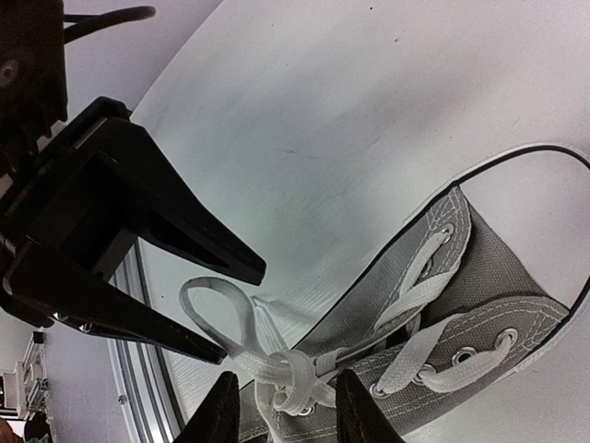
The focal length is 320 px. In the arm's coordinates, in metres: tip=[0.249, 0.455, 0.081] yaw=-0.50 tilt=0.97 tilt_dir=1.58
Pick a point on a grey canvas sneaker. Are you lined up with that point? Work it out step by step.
Grey canvas sneaker: at (476, 290)
Going straight down, the gripper lands at: (311, 377)
Error right in the picture ≈ 0.056 m
Error up in the picture ≈ 0.026 m
Picture right, in the arm's axes = (cos(yaw), sin(yaw)) = (cos(-0.50), sin(-0.50)) = (0.878, -0.479)
Picture up, in the arm's axes = (-sin(yaw), cos(yaw)) = (0.479, 0.878)
Move = error right * picture right + error up * picture up = 0.056 * (0.878, -0.479) + 0.026 * (0.479, 0.878) = (0.062, -0.004) m
Target = tip + move = (0.249, 0.455) + (0.062, -0.004) = (0.311, 0.451) m
Length of the move = sqrt(0.062^2 + (-0.004)^2) = 0.062 m
Lined up (within 0.02 m)? 0.062 >= 0.02, so no
